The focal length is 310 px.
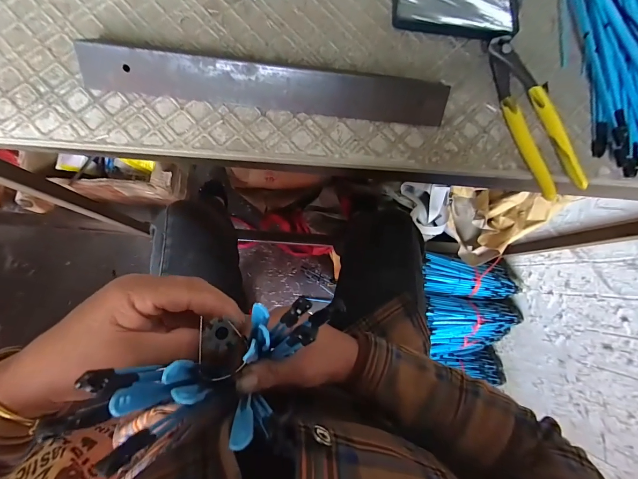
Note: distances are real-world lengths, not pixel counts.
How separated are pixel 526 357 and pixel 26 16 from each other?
116.0cm

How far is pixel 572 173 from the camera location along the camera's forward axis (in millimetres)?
299

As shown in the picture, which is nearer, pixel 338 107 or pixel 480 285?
pixel 338 107

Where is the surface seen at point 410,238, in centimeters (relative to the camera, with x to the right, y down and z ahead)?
(13.6, -0.2, 46.1)

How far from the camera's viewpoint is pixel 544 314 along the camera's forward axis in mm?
826

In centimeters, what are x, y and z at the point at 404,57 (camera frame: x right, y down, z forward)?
(8.5, -18.0, 30.8)

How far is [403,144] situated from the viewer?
0.29m

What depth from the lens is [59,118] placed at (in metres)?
0.26

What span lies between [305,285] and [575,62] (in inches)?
32.59

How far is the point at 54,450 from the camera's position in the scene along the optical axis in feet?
1.81

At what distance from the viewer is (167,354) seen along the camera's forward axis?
20.0 cm

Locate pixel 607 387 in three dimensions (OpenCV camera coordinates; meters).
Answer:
(0.604, 0.309, 0.652)

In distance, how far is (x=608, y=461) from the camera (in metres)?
0.64

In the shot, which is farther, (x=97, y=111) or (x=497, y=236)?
(x=497, y=236)

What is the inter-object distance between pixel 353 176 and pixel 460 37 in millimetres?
610

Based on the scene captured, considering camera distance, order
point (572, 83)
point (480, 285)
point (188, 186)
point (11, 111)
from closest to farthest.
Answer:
point (11, 111), point (572, 83), point (480, 285), point (188, 186)

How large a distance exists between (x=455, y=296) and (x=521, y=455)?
2.297 feet

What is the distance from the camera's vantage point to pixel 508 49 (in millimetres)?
306

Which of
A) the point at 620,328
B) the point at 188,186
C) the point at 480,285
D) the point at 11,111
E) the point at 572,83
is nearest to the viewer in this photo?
the point at 11,111

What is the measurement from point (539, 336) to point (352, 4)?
91.3 cm

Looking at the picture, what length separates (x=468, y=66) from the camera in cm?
31.4

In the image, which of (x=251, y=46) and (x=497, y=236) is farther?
(x=497, y=236)

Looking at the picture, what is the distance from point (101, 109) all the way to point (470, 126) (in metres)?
0.34
